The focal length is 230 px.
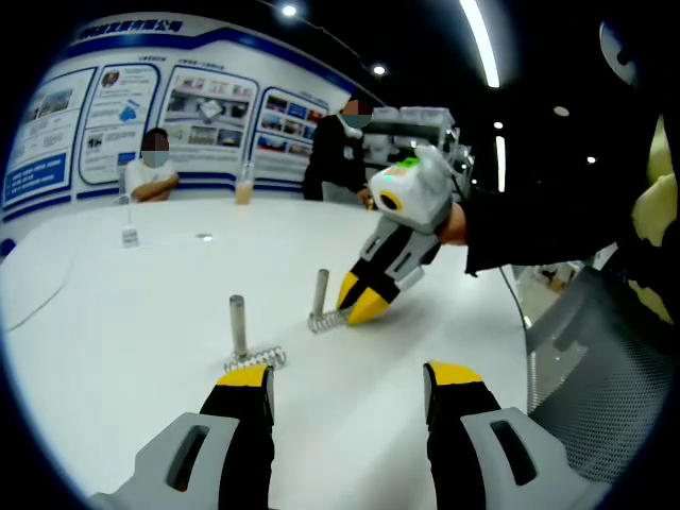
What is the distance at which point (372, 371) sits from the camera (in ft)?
0.611

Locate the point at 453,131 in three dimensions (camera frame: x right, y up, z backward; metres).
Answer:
(1.311, 1.575, -2.180)

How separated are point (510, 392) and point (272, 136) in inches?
102.15

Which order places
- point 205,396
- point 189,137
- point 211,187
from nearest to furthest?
point 205,396
point 189,137
point 211,187

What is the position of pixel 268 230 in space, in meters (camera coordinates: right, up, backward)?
(-0.195, 0.079, -0.549)

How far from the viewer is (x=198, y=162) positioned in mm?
1596

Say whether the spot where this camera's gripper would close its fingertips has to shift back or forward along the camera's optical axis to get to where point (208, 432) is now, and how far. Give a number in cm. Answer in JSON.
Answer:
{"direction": "back", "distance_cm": 6.9}

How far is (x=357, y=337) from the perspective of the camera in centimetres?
23.0

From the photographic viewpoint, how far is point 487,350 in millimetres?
234

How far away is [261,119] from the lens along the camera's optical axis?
6.178 feet

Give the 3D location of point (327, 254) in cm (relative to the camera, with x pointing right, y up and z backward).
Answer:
(-3.5, 1.4, -46.0)

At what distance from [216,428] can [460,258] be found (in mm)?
781

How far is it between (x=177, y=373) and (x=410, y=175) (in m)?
0.266

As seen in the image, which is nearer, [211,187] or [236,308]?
[236,308]

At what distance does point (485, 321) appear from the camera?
0.305m

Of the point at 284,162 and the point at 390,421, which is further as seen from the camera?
the point at 284,162

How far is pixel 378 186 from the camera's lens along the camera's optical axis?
0.214 meters

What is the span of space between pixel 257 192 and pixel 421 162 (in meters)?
2.378

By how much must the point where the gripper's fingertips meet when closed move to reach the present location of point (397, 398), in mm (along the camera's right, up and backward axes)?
(40, -55, -42)

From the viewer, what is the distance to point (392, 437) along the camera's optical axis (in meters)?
0.122

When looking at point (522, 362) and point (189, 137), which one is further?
point (189, 137)

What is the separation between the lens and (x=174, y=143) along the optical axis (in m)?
1.339

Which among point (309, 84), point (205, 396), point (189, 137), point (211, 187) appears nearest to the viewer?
point (205, 396)

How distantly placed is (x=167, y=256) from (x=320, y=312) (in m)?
0.285

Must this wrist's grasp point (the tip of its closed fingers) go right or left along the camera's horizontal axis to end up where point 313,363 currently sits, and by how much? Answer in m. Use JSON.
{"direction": "left", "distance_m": 0.031}

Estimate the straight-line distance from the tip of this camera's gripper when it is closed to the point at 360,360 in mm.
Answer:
89

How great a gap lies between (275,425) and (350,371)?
0.084 meters
